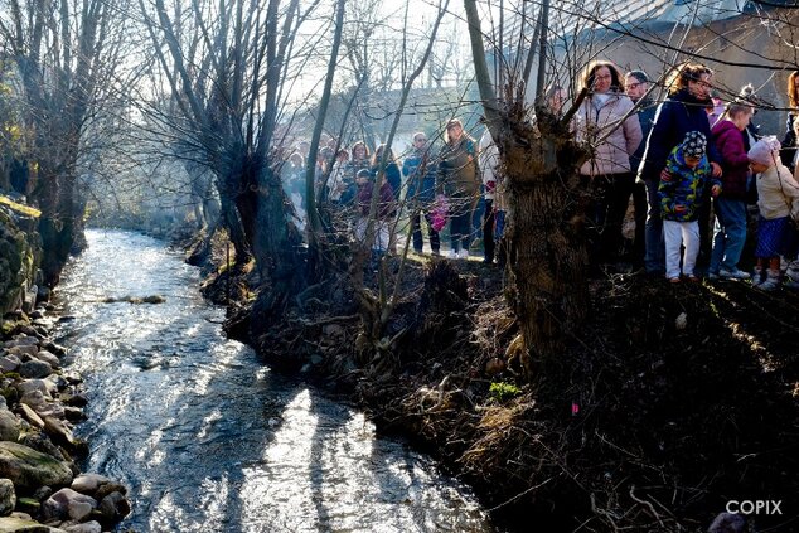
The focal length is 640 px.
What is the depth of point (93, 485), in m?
4.97
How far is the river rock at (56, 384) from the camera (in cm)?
755.1
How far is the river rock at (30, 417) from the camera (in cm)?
598.0
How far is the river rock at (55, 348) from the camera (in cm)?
928.1
